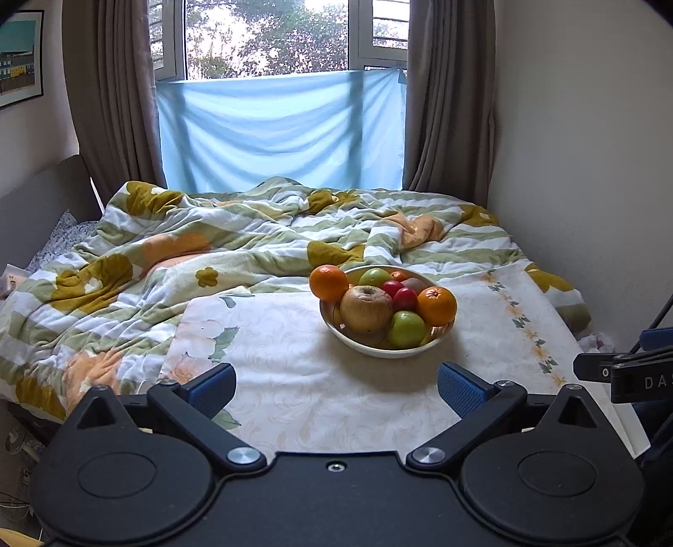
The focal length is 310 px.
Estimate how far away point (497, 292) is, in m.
0.514
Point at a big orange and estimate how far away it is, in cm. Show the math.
Position in the image: (438, 306)
Endpoints: (434, 326), (439, 287)
Apparent span = sqrt((439 - 434)**2 + (326 - 287)**2) = 39 px
Actual span ~ 5.2 cm
Depth = focal length * actual span / apparent span = 310 * 5.2 / 39 = 41.3 cm
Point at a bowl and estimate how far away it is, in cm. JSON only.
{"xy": [337, 327], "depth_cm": 41.6}
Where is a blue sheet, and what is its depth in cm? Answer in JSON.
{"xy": [332, 130], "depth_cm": 141.8}
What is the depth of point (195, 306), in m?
0.480
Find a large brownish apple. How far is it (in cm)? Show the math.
Position in the image: (365, 304)
Endpoints: (340, 309), (392, 309)
Apparent span = 392 - 340 = 52 px
Actual span ~ 6.7 cm
Depth = focal length * actual span / apparent span = 310 * 6.7 / 52 = 39.9 cm
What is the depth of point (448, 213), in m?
1.126
